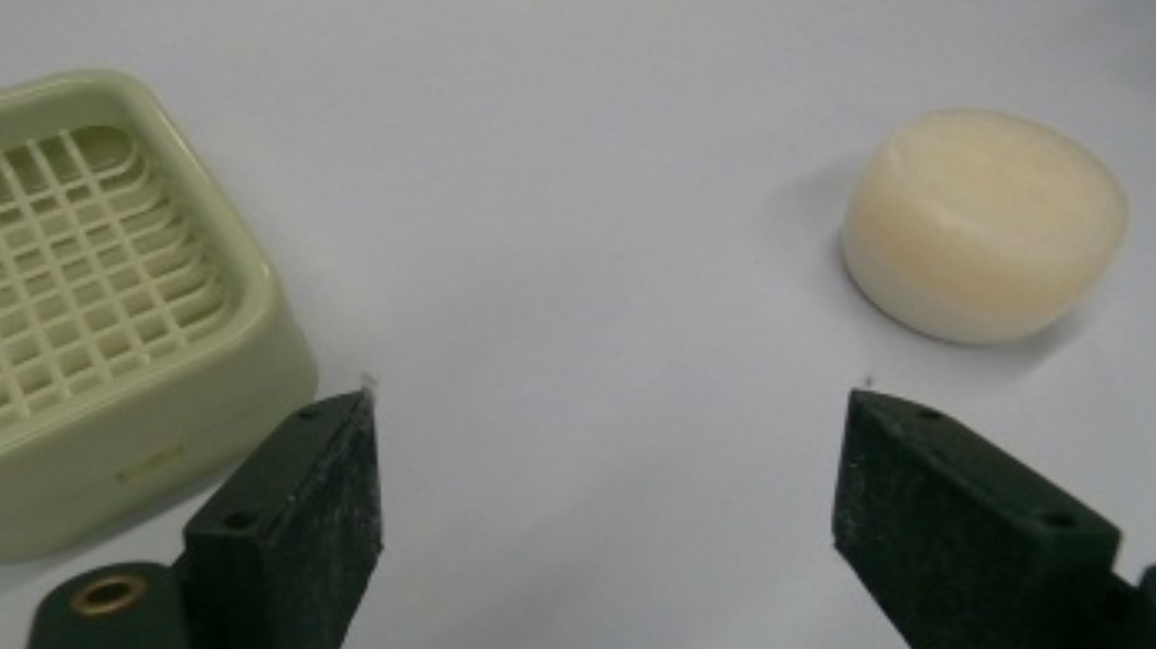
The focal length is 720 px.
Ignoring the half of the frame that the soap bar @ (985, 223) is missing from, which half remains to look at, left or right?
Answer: right
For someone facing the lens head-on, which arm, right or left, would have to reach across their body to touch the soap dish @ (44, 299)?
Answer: left
